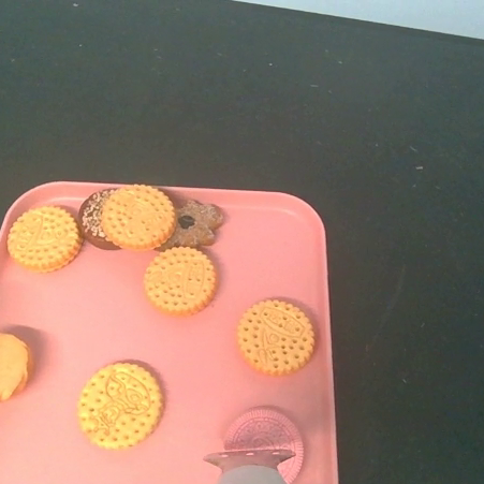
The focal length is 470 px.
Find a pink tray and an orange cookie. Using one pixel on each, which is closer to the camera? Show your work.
Pink tray: pixel (12, 462), depth ≈ 25.1 cm
Orange cookie: pixel (44, 235), depth ≈ 30.9 cm
Comparison: 25.1 < 30.9
Closer to the camera: pink tray
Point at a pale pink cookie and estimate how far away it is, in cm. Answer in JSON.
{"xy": [262, 429], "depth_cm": 26.0}
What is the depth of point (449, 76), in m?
0.420
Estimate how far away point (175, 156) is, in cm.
36.3
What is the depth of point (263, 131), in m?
0.379
